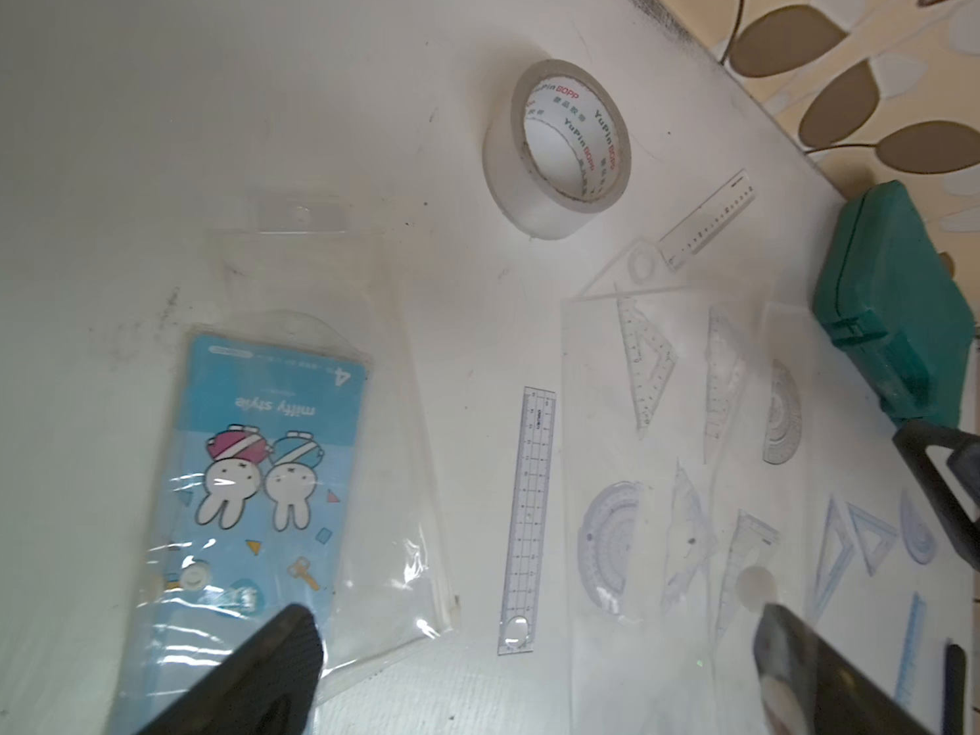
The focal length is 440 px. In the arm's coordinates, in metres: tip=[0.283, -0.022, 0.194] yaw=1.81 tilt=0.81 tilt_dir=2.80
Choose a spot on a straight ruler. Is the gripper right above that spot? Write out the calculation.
Straight ruler: at (519, 608)
Going straight down, the gripper lands at: (378, 526)
Error right in the image ≈ 0.092 m
Error up in the image ≈ -0.055 m
Image right, in the arm's axes = (cos(yaw), sin(yaw)) = (cos(1.81), sin(1.81)) = (-0.237, 0.972)
Image up, in the arm's axes = (-sin(yaw), cos(yaw)) = (-0.972, -0.237)
Move = error right × image right + error up × image up = 0.092 × (-0.237, 0.972) + (-0.055) × (-0.972, -0.237) = (0.032, 0.102) m
Goal = tip + move = (0.283, -0.022) + (0.032, 0.102) = (0.315, 0.080) m
Distance to move = √(0.032² + 0.102²) = 0.107 m
Lined up (within 0.02 m)? 0.107 ≥ 0.02, so no
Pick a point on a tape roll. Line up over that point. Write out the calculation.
Tape roll: at (559, 145)
Going straight down, the gripper lands at: (378, 526)
Error right in the image ≈ 0.116 m
Error up in the image ≈ 0.260 m
Image right, in the arm's axes = (cos(yaw), sin(yaw)) = (cos(1.81), sin(1.81)) = (-0.237, 0.972)
Image up, in the arm's axes = (-sin(yaw), cos(yaw)) = (-0.972, -0.237)
Move = error right × image right + error up × image up = 0.116 × (-0.237, 0.972) + 0.260 × (-0.972, -0.237) = (-0.280, 0.051) m
Goal = tip + move = (0.283, -0.022) + (-0.280, 0.051) = (0.003, 0.029) m
Distance to move = √((-0.280)² + 0.051²) = 0.285 m
Lined up already (within 0.02 m)? 0.285 ≥ 0.02, so no
